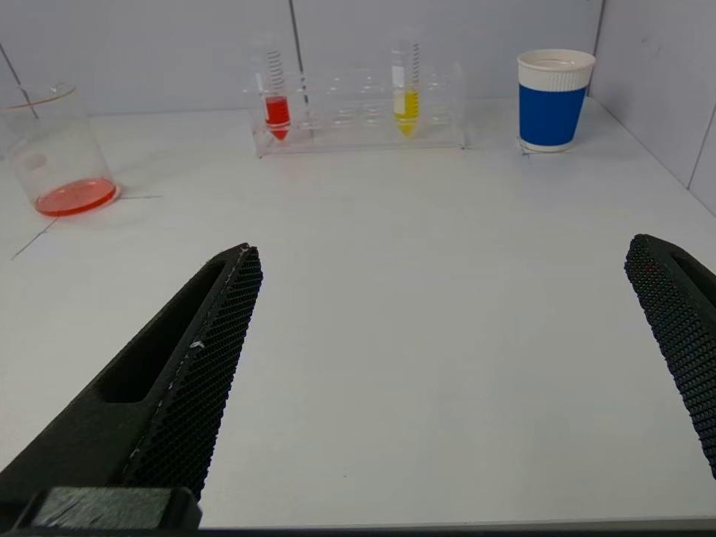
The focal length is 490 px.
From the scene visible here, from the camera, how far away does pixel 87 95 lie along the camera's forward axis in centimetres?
73.7

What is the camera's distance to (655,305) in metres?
0.10

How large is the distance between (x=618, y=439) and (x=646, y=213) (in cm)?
24.4

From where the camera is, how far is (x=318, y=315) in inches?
13.19

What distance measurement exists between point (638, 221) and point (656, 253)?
13.04 inches

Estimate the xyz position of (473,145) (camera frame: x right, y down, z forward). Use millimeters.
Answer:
(131, -139, 543)

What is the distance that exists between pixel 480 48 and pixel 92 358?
579 millimetres

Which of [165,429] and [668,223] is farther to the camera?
[668,223]

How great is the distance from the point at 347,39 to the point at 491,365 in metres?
0.53

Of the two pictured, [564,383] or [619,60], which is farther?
[619,60]

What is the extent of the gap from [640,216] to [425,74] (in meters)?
0.38

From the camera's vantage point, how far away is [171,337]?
9.8 cm

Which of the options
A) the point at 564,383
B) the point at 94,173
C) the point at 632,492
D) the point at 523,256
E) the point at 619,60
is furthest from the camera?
the point at 619,60

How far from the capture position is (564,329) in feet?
0.98

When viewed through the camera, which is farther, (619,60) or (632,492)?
(619,60)

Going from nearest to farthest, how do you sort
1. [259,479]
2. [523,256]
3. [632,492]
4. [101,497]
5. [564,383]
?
[101,497]
[632,492]
[259,479]
[564,383]
[523,256]

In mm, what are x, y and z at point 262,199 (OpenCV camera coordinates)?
(-91, -66, 482)

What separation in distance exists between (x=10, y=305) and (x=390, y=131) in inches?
15.34

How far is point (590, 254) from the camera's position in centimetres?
35.8

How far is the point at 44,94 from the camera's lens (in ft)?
1.58

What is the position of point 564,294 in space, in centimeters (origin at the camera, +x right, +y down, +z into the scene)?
(14.4, 1.8, 32.5)

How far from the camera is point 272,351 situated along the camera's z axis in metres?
0.31

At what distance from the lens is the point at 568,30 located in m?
0.61
